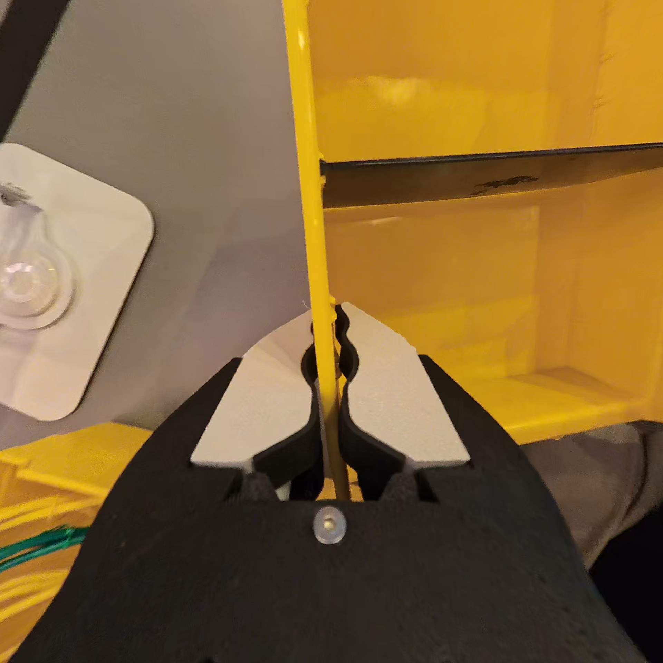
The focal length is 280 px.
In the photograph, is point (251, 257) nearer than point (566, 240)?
No

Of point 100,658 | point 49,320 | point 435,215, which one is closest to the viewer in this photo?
point 100,658

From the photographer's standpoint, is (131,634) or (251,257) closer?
(131,634)

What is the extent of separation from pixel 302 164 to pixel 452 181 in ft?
0.29

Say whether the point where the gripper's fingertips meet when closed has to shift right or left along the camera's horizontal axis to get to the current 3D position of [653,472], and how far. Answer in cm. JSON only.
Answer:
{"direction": "right", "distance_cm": 33.7}

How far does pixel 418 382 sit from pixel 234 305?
22.2cm

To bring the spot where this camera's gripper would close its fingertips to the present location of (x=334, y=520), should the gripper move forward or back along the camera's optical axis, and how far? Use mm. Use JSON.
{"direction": "back", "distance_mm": 92}

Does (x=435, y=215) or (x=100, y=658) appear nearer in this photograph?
(x=100, y=658)

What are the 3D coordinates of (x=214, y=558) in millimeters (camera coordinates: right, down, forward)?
(-19, 37, 45)

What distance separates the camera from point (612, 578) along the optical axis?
0.25 metres

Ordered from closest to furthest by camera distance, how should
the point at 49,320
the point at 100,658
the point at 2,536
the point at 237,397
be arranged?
the point at 100,658
the point at 237,397
the point at 2,536
the point at 49,320

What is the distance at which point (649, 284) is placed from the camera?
16.4cm

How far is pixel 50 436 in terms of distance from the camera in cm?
20.9

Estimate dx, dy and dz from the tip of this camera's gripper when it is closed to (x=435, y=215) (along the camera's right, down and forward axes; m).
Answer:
(0.064, -0.062, 0.030)

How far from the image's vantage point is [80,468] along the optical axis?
0.18 meters

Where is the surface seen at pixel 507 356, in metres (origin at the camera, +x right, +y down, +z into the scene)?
(0.129, 0.018, 0.204)

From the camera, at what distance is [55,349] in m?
0.26

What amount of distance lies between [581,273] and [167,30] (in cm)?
40.9

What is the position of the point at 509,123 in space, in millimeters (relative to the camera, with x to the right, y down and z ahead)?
(107, -125, 168)

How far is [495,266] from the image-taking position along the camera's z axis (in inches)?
7.39

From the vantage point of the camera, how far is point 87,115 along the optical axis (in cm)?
25.9

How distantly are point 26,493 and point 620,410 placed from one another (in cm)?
40.5

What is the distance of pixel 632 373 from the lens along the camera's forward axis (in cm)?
17.7

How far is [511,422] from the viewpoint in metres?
0.16

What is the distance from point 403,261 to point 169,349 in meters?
0.23

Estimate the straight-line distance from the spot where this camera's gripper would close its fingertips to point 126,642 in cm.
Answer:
12.1

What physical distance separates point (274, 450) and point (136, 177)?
1.024 ft
